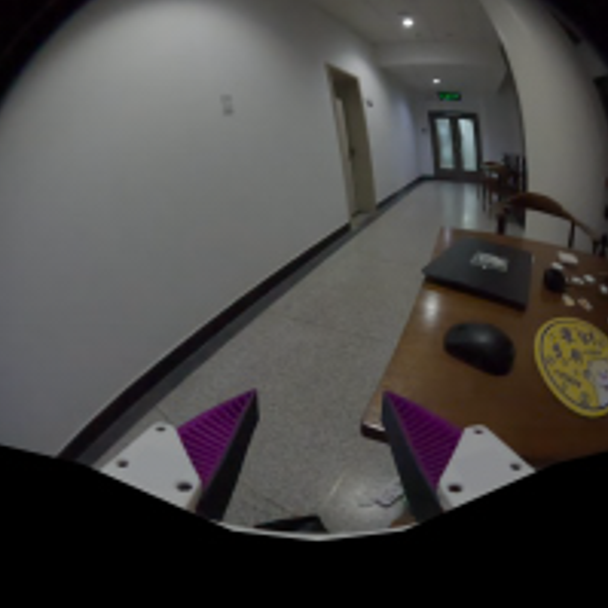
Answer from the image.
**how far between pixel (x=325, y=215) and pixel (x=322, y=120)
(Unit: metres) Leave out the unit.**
1.04

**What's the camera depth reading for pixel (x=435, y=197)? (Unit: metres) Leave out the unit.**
4.51

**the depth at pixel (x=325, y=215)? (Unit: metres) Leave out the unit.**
2.69

